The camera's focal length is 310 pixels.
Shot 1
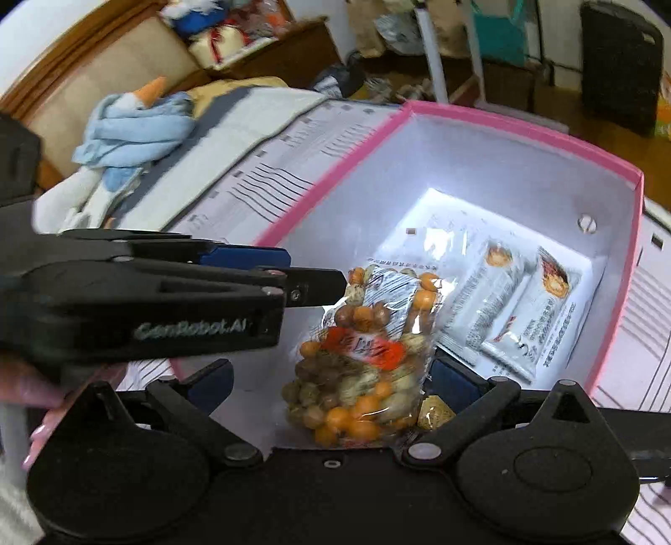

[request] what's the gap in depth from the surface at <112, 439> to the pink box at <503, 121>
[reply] 5.4 inches
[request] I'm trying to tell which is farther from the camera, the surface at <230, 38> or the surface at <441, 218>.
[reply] the surface at <230, 38>
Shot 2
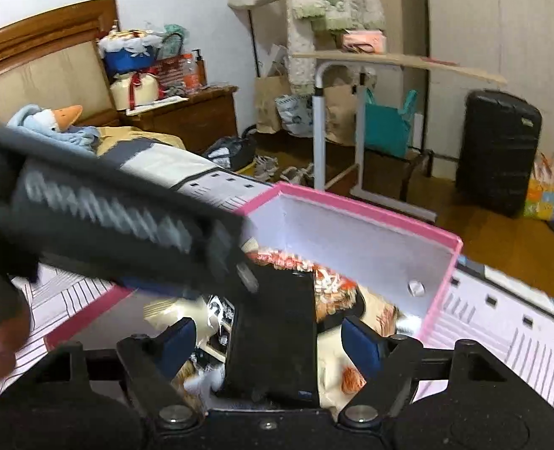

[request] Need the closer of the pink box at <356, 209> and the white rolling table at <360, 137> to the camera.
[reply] the pink box
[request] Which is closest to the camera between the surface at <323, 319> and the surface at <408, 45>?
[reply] the surface at <323, 319>
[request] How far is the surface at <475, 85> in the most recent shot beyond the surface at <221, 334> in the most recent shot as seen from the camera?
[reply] 36.5 inches
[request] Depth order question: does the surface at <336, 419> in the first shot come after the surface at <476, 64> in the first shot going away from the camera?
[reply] no
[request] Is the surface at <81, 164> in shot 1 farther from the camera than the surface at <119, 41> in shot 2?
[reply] no
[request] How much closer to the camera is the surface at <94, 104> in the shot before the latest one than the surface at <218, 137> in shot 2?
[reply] 22.2 inches
